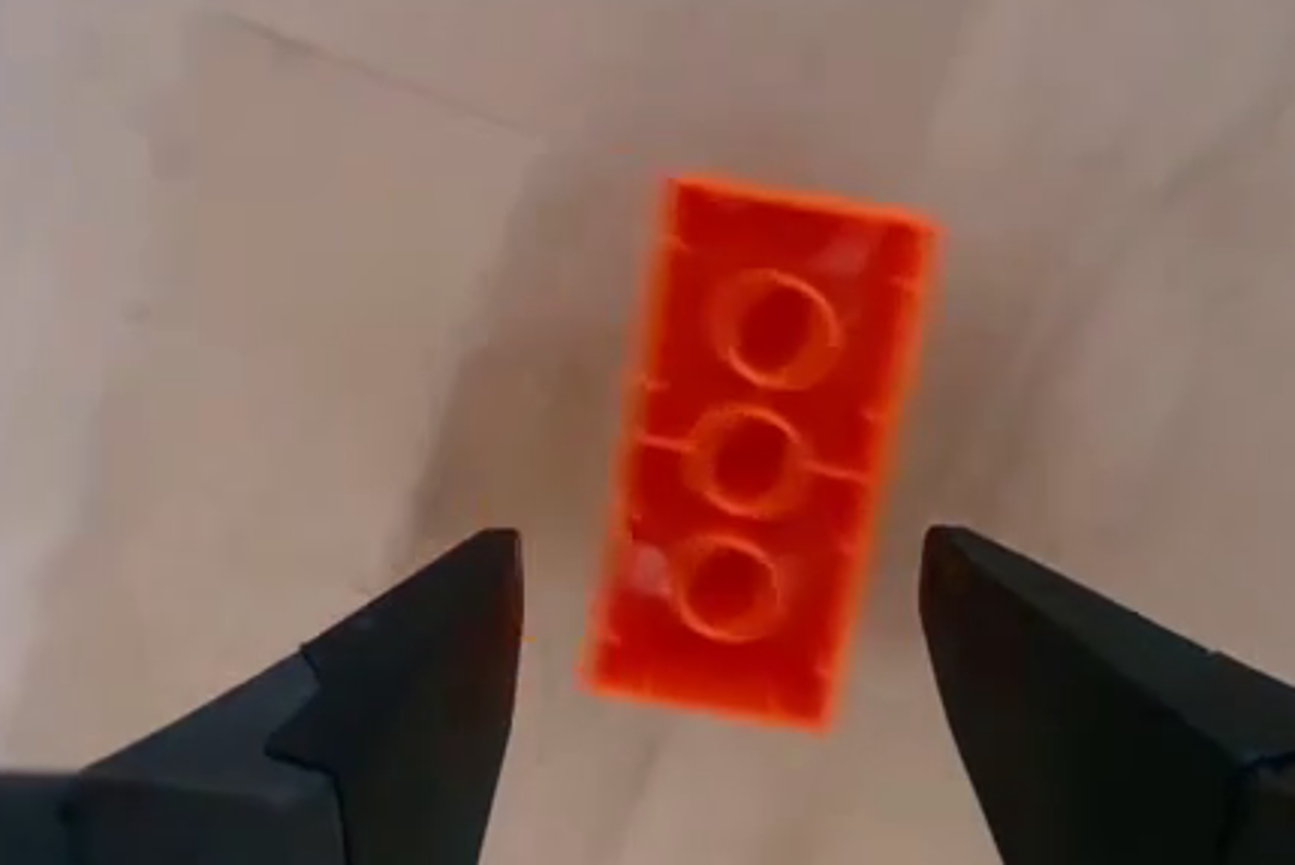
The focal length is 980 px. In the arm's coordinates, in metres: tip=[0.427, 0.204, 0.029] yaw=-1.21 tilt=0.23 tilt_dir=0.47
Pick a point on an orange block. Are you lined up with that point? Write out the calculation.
Orange block: pixel (760, 447)
Where the gripper would land: (729, 583)
Error right in the picture ≈ 0.003 m
Error up in the picture ≈ 0.016 m
Picture right, in the arm's axes = (cos(yaw), sin(yaw)) = (cos(-1.21), sin(-1.21)) = (0.353, -0.936)
Picture up, in the arm's axes = (-sin(yaw), cos(yaw)) = (0.936, 0.353)
Move = error right * picture right + error up * picture up = 0.003 * (0.353, -0.936) + 0.016 * (0.936, 0.353) = (0.016, 0.003) m
New position = tip + move = (0.427, 0.204) + (0.016, 0.003) = (0.443, 0.207) m
Distance to move = sqrt(0.016^2 + 0.003^2) = 0.016 m
Lined up (within 0.02 m)? 0.016 < 0.02, so yes
